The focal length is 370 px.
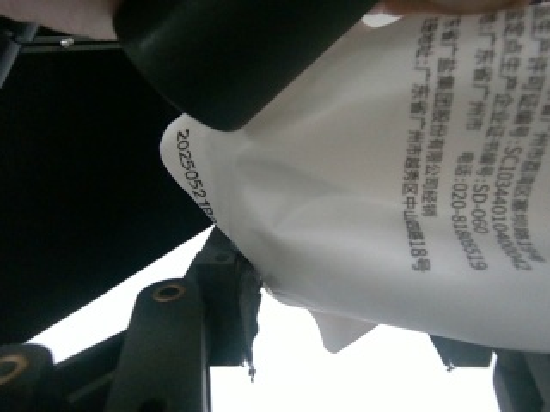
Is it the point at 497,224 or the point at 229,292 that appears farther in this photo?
the point at 229,292

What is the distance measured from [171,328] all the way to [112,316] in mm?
347

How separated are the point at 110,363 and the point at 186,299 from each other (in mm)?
17

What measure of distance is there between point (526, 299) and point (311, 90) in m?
0.048

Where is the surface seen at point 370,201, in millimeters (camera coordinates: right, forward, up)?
(16, 63, 1)

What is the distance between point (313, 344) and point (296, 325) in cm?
2.8

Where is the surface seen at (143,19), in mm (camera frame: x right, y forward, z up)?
(-23, 67, 33)

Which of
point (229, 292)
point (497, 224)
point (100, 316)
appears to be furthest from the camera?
point (100, 316)

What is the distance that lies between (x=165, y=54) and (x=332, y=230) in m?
0.043

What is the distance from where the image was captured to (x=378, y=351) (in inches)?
9.94

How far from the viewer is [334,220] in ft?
0.221

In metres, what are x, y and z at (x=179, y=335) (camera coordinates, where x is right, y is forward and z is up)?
(-0.016, 0.064, -0.022)

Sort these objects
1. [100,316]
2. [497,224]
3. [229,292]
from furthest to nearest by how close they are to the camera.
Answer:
1. [100,316]
2. [229,292]
3. [497,224]

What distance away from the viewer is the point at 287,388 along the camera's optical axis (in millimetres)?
240

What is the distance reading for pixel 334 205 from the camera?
6.7cm

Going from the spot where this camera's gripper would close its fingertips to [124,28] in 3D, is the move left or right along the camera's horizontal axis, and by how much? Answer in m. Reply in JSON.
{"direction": "left", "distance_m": 0.044}

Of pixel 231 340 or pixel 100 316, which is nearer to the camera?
pixel 231 340

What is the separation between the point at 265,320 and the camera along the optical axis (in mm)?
312

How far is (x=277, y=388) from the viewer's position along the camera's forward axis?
0.795ft

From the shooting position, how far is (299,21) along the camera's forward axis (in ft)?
0.202

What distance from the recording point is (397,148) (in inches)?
2.29

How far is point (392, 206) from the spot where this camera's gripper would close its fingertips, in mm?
51

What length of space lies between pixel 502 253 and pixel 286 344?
0.808 ft

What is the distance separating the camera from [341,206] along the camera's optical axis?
67 millimetres

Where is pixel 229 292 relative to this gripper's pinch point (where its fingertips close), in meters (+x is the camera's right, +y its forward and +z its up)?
(-0.026, -0.032, -0.012)

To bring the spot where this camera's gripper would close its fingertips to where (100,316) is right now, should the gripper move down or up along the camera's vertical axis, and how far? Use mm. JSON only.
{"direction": "down", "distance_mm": 102}
